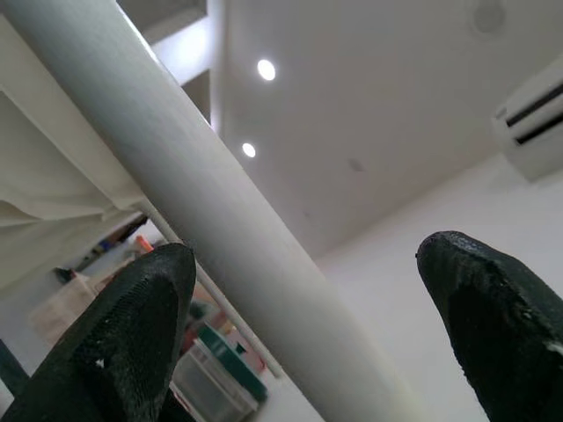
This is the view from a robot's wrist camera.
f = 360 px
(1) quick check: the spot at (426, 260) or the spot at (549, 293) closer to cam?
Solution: the spot at (549, 293)
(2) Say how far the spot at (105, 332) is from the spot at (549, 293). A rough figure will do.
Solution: 81 mm
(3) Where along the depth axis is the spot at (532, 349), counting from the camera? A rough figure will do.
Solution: 61 mm
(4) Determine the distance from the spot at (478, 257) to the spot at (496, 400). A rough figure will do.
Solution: 28 mm
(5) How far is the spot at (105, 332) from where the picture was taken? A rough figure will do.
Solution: 62 mm
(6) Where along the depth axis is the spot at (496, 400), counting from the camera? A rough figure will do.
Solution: 71 mm
